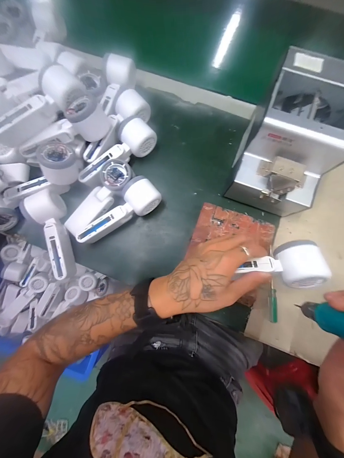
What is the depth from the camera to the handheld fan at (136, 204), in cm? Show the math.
Edges: (146, 178), (81, 243)
Physical span across the view ≈ 17.1 cm
Span in pixels = √((146 - 81)² + (243 - 178)²) = 92 px
Focal length ≈ 190 px
Depth = focal length · physical span / span in pixels = 190 · 17.1 / 92 = 35.3 cm
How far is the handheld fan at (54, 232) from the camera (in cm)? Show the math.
Edges: (33, 194), (74, 275)
Physical span across the view ≈ 16.9 cm
Span in pixels = √((74 - 33)² + (275 - 194)²) = 91 px
Depth = focal length · physical span / span in pixels = 190 · 16.9 / 91 = 35.3 cm
